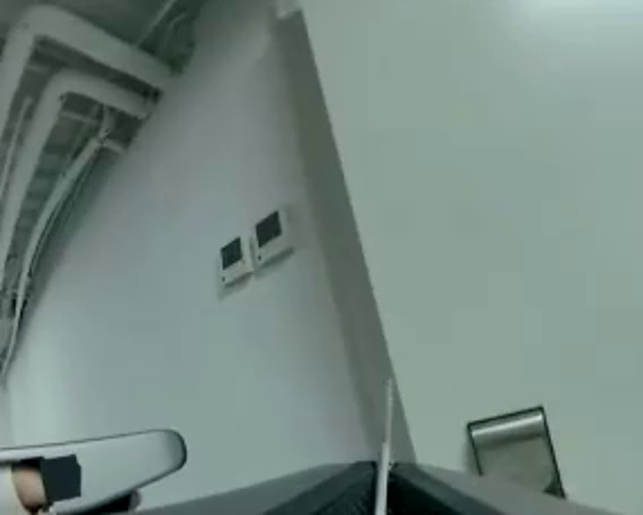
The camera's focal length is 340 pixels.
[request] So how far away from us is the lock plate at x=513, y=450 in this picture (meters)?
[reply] 0.24 meters
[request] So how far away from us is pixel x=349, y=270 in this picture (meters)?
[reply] 0.49 meters
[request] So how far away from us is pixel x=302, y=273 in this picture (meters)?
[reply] 0.56 meters
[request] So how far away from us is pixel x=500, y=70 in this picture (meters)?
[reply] 0.32 meters
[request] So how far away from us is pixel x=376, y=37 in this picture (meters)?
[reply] 0.41 meters
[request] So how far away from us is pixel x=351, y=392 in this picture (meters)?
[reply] 0.46 meters
